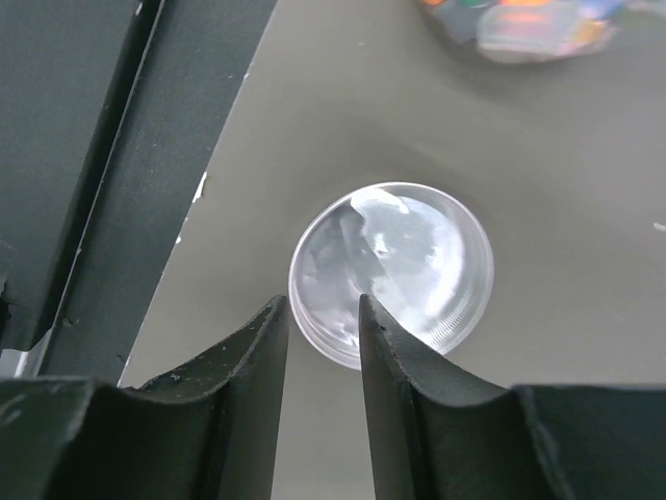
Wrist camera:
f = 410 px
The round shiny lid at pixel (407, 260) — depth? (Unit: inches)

7.1

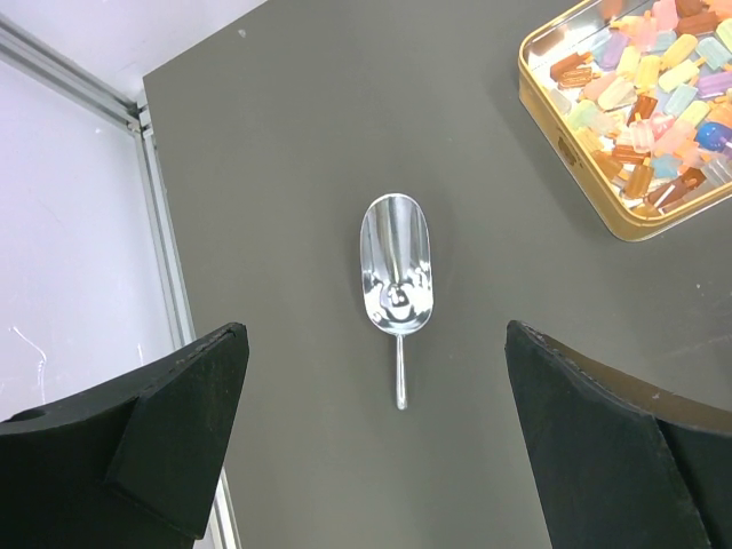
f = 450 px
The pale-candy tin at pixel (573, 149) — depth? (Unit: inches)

13.6

